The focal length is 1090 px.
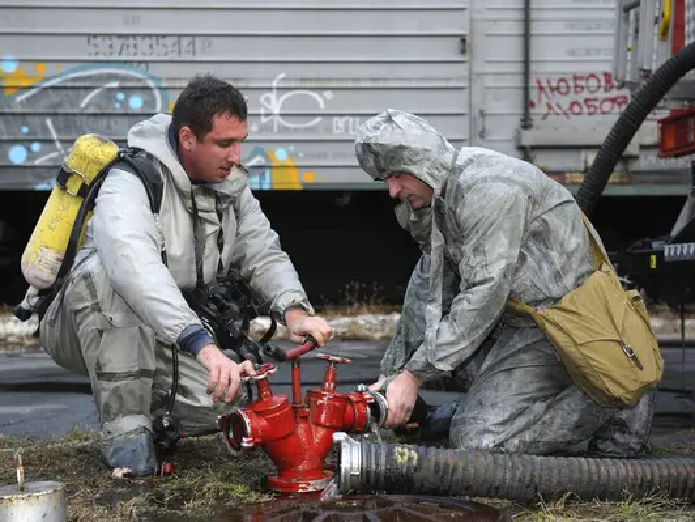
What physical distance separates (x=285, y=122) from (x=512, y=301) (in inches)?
245

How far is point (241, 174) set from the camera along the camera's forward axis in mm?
3865

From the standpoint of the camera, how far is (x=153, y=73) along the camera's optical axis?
31.3 ft

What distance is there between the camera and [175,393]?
3.85 metres

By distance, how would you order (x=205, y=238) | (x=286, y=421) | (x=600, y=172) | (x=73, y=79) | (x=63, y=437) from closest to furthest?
(x=286, y=421) < (x=205, y=238) < (x=63, y=437) < (x=600, y=172) < (x=73, y=79)

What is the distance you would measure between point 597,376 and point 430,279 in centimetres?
63

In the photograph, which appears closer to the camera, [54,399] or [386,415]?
[386,415]

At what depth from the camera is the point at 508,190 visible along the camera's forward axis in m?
3.48

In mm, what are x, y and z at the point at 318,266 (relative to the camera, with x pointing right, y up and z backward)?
(-300, -53, -11094)

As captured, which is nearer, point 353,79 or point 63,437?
point 63,437

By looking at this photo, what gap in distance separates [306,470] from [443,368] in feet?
1.74

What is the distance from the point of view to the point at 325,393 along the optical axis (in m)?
3.38

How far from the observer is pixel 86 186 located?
3.87 metres

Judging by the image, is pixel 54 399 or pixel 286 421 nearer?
pixel 286 421

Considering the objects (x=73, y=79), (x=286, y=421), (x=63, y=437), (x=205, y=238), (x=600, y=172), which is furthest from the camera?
(x=73, y=79)

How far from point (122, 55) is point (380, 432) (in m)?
6.21

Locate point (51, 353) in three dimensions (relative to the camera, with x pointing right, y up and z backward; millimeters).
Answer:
(-1118, -351, -4105)

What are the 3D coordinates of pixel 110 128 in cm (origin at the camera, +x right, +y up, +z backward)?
(-209, 116, -957)

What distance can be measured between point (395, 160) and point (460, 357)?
66cm

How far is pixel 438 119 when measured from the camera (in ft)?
32.0

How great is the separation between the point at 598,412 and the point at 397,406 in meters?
0.74

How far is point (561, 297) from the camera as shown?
3.60 metres

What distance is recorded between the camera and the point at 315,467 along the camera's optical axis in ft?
11.0
